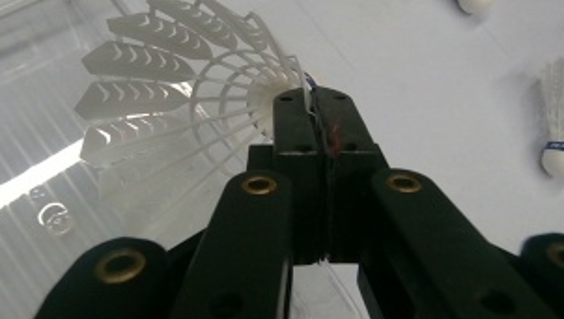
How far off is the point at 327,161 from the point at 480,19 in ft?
0.960

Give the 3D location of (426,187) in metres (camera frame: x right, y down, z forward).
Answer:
(0.028, 0.005, 0.078)

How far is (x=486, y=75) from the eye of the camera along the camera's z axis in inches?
11.91

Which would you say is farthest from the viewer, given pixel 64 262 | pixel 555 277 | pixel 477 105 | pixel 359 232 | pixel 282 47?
pixel 477 105

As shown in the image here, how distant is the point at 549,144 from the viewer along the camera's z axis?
11.00 inches

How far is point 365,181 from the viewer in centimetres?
8.7

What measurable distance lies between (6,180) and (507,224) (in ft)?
1.003

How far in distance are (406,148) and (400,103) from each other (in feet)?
0.106

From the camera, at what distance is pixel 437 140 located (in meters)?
0.278

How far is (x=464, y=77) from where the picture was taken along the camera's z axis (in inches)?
11.70

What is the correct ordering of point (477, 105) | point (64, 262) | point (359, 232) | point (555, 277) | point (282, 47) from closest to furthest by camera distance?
point (555, 277) → point (359, 232) → point (64, 262) → point (282, 47) → point (477, 105)

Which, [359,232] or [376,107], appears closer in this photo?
[359,232]

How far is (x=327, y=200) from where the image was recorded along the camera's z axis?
8.9cm

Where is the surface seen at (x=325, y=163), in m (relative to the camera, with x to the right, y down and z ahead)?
(0.010, 0.001, 0.091)

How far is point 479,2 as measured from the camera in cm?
29.7

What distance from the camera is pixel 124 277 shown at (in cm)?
5.9

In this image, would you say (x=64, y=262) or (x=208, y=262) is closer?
(x=208, y=262)

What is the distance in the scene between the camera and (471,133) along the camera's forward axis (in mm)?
286

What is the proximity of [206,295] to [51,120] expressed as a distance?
0.700 ft

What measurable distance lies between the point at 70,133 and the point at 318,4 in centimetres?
18.4

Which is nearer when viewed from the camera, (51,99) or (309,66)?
(51,99)

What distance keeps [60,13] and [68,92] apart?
52mm

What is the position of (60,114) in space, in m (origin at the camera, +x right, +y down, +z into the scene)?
(-0.125, -0.025, 0.229)
